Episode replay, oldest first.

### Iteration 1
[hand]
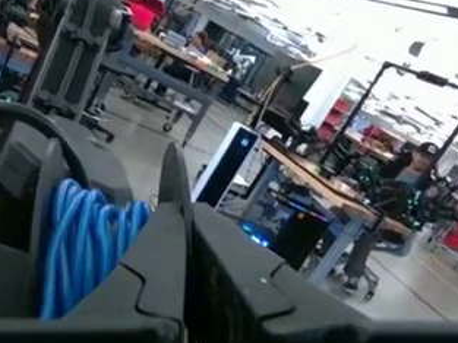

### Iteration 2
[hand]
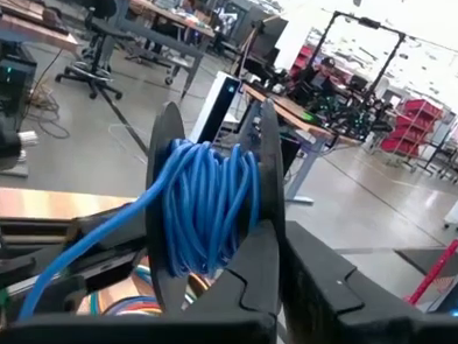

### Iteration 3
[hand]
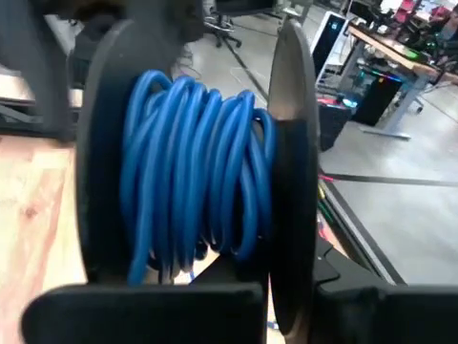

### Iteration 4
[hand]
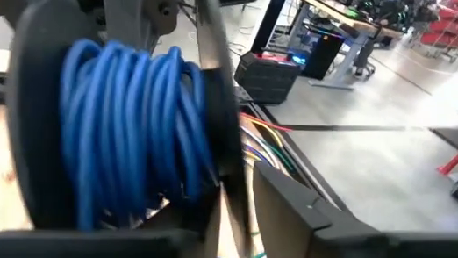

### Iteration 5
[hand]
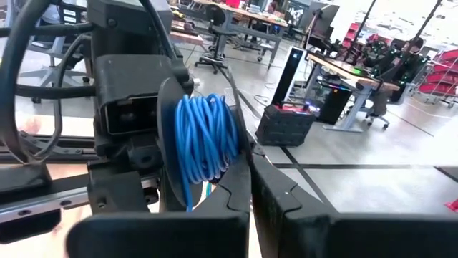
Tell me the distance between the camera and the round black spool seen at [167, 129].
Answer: 0.11 m.
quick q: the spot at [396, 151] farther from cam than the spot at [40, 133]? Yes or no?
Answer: Yes.
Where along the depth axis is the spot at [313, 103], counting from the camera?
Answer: 3.32 m.
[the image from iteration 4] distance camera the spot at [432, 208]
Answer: 2.03 m.
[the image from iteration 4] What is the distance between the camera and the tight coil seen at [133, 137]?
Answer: 0.07 m.
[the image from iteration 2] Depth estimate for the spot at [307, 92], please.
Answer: 3.52 m.
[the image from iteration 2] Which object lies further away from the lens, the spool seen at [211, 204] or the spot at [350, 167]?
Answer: The spot at [350, 167].
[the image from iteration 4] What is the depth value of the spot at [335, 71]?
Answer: 3.40 m.
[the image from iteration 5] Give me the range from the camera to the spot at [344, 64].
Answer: 3.26 m.
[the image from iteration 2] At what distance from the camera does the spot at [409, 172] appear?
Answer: 5.75 m.
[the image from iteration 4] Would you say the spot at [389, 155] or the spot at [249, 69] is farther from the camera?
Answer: The spot at [389, 155].
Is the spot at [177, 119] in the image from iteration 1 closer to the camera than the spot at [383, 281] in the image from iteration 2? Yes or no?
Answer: No.
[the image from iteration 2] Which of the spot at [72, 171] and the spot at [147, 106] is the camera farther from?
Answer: The spot at [147, 106].
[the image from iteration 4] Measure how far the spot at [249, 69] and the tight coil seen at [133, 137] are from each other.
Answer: 2.12 m.
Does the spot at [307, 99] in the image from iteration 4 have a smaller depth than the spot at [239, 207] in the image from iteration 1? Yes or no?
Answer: Yes.
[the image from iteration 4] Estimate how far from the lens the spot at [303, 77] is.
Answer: 3.31 m.
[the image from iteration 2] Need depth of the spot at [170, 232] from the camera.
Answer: 0.12 m.
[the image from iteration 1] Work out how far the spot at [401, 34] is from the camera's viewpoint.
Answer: 5.19 m.
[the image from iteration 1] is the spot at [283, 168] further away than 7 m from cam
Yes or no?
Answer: No.
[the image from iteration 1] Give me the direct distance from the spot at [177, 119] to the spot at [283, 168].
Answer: 1.96 m.
